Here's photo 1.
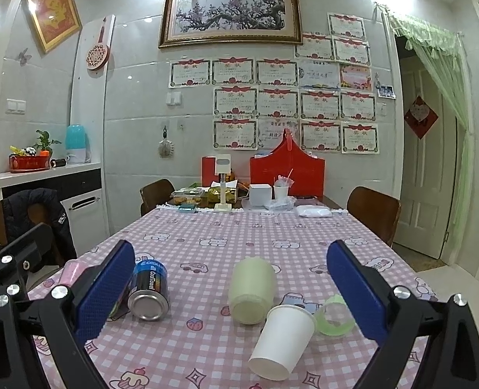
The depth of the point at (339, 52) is 1316 millimeters.
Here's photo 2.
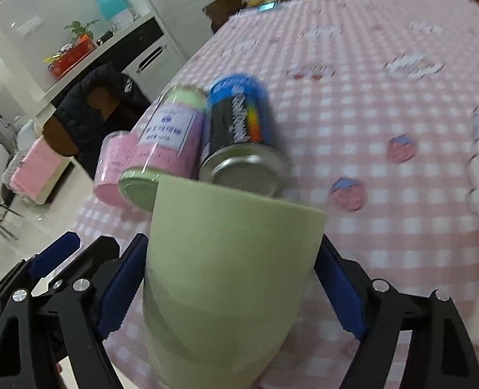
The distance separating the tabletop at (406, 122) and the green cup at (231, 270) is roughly 213 millimeters.
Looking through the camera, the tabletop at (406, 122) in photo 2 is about 182 millimeters away.
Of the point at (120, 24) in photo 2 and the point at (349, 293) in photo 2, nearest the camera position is the point at (349, 293) in photo 2.
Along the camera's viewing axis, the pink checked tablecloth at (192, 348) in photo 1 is 293 millimeters out.
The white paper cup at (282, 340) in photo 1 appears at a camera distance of 248 millimeters.
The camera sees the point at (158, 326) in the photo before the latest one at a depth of 330 millimeters.
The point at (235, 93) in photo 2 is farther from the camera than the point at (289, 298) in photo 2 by 101 millimeters.
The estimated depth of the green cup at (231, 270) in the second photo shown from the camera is 79 millimeters.
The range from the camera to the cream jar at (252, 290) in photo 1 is 347 millimeters.
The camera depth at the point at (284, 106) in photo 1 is 1425 millimeters.
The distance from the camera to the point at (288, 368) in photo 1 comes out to 220 millimeters.
